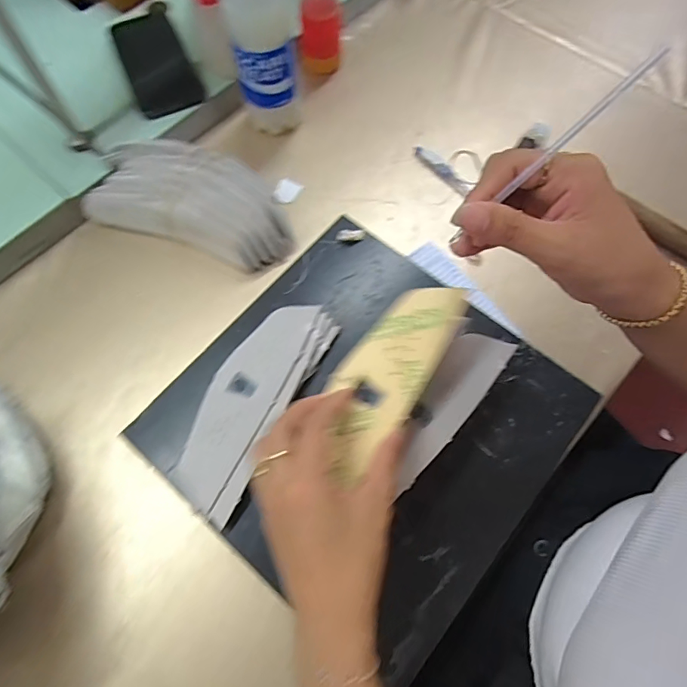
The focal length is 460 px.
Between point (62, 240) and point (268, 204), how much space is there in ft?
0.75

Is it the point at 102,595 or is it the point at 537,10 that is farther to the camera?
the point at 537,10

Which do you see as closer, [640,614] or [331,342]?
[640,614]

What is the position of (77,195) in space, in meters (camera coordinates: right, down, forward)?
(-0.280, -0.155, 0.478)

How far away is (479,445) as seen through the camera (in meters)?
0.39

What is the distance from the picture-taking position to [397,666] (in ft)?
1.09

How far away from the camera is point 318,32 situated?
0.54 metres

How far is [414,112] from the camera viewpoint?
55.0 centimetres

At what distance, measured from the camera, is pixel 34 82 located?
426mm

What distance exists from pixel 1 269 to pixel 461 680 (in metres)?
0.58

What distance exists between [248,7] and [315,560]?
0.47 metres

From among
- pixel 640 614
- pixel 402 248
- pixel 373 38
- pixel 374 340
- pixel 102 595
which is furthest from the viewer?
pixel 373 38

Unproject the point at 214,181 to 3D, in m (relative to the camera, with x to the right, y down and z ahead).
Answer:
(-0.127, -0.160, 0.449)

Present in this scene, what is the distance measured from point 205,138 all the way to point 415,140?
9.74 inches

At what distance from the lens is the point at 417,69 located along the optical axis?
1.862 feet

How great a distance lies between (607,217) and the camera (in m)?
0.24

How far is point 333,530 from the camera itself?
0.25 metres

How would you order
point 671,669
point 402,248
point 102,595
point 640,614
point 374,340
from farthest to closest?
point 402,248 → point 102,595 → point 374,340 → point 640,614 → point 671,669

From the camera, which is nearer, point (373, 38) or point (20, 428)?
point (20, 428)

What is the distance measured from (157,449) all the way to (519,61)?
62.3 centimetres

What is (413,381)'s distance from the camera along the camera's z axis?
12.13 inches

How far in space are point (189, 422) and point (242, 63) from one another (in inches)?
14.05

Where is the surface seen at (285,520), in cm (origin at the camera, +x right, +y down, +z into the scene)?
(-3.2, 9.7, 24.9)
